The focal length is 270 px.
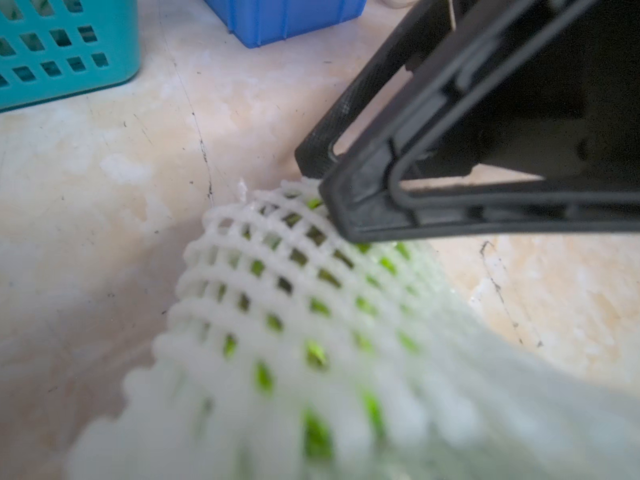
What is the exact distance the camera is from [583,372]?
0.458 ft

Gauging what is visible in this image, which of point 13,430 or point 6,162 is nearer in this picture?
point 13,430

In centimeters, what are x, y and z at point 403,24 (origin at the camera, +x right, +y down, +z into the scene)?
(3.0, -7.5, 10.0)

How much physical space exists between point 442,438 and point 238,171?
0.134 meters

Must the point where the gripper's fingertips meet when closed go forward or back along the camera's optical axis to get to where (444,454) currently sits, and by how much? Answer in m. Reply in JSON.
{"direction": "back", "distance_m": 0.034}

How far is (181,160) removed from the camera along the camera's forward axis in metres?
0.140

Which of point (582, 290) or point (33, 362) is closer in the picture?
point (33, 362)

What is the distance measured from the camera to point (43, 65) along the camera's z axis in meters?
0.120

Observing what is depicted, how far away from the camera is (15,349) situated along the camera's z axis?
0.308ft

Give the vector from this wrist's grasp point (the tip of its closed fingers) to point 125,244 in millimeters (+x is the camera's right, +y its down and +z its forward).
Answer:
(-83, -48, 21)

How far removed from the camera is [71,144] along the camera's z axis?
0.130m

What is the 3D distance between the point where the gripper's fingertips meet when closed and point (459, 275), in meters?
0.100

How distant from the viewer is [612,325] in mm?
156

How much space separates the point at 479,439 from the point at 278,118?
0.166 metres

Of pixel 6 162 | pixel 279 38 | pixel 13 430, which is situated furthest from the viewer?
pixel 279 38

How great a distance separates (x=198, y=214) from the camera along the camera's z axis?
130 mm

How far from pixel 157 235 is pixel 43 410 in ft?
0.226

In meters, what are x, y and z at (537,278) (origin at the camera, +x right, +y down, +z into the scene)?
(0.123, 0.020, 0.159)

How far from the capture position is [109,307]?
0.106 meters

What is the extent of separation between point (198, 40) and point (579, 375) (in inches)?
11.31

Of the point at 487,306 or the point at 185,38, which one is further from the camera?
the point at 185,38

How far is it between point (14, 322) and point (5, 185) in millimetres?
62

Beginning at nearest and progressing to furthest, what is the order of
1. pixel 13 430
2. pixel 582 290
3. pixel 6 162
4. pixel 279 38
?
pixel 13 430 < pixel 6 162 < pixel 582 290 < pixel 279 38

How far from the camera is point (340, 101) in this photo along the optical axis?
106mm

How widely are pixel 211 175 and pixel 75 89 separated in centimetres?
8.3

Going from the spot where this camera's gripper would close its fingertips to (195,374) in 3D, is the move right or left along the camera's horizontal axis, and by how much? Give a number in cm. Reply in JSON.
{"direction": "left", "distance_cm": 2.5}

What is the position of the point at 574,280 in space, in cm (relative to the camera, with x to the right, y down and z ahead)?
(14.8, 2.2, 16.4)
